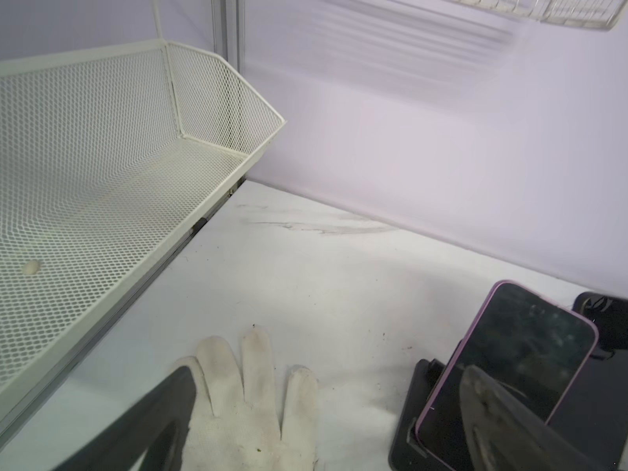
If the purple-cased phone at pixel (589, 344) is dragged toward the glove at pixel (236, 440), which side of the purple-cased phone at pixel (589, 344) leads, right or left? left
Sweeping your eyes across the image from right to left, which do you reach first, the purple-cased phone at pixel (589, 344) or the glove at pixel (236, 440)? the purple-cased phone
